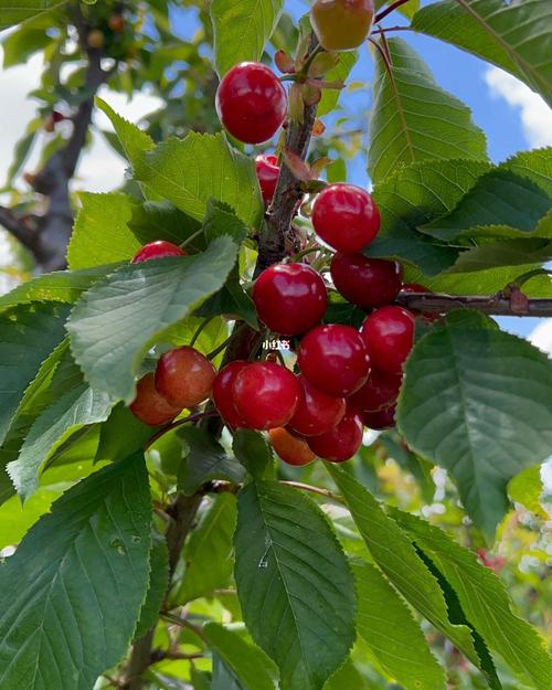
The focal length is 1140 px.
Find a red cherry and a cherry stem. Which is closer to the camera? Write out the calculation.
Red cherry: at (251, 103), depth ~ 30.2 cm
Cherry stem: at (315, 490), depth ~ 39.0 cm
Compare the depths: 30.2 < 39.0
Closer: red cherry
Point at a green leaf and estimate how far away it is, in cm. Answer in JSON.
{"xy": [401, 561], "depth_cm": 31.7}
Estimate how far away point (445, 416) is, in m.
0.26
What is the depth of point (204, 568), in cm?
42.7
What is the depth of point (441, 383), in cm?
26.3
